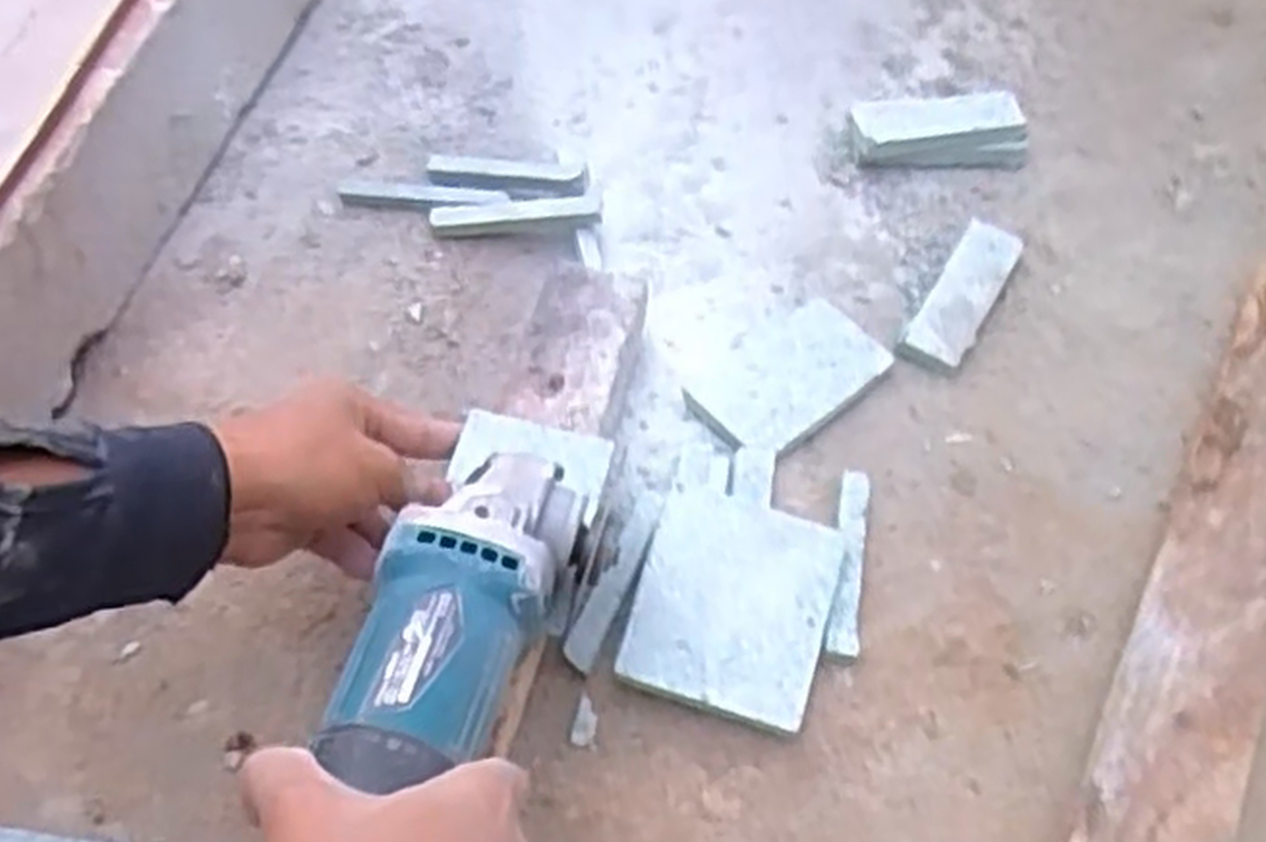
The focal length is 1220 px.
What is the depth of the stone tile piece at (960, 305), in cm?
66.8
